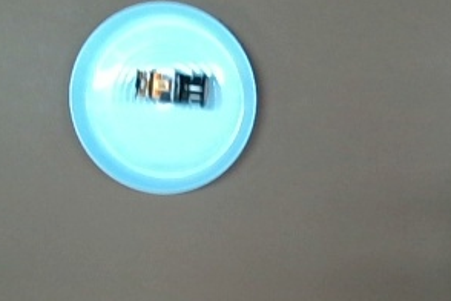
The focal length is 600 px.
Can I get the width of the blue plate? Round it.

7 inches

